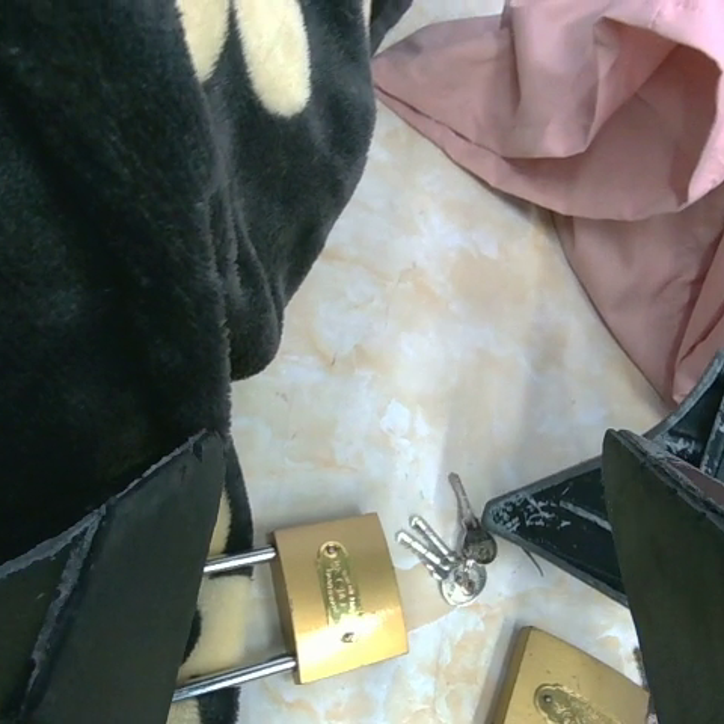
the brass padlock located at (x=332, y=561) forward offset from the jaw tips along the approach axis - 2 centimeters
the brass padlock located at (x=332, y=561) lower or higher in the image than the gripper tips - Lower
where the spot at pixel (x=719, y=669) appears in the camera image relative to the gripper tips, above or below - Below
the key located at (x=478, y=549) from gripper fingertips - 17 centimeters
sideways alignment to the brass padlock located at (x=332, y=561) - Left: 3 centimeters
